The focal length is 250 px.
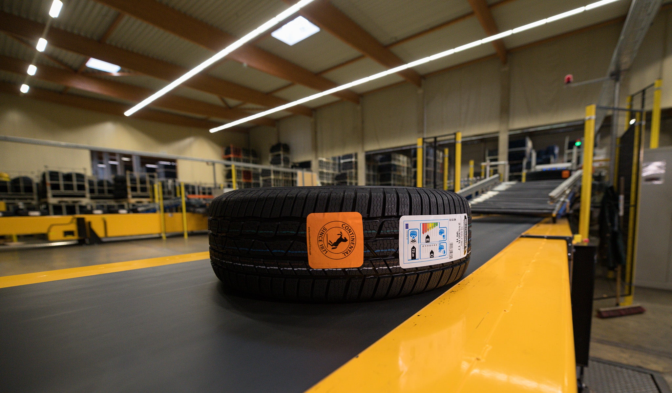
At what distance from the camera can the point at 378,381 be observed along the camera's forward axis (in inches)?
12.0

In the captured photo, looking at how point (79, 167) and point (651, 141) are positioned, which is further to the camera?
point (79, 167)

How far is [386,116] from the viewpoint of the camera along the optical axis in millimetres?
9047

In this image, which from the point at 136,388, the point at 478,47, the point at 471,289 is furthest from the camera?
the point at 478,47

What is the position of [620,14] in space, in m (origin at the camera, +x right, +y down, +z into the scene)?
(6.26, -4.01, 5.54)

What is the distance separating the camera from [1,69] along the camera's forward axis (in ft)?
21.5

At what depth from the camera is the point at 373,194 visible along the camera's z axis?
574 millimetres

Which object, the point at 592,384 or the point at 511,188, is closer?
the point at 592,384

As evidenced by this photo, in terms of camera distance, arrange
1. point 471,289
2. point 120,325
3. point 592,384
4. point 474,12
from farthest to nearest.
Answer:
point 474,12
point 592,384
point 471,289
point 120,325

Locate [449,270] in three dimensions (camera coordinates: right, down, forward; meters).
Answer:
(0.29, 0.19, 0.64)

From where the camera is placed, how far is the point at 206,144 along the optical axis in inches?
477

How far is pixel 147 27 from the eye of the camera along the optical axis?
5840 mm

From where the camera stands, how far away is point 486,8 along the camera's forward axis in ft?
17.3

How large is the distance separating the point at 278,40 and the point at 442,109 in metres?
5.19

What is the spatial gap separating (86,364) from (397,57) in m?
8.31

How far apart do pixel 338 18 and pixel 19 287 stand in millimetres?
6462

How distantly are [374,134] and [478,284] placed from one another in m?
9.06

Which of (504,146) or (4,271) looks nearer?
(4,271)

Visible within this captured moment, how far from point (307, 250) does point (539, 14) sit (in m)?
8.08

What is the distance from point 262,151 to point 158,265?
42.8 ft

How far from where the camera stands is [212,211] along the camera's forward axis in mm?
731

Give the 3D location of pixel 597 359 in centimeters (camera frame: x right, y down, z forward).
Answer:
(217, 136, 209)

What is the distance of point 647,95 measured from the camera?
209 inches
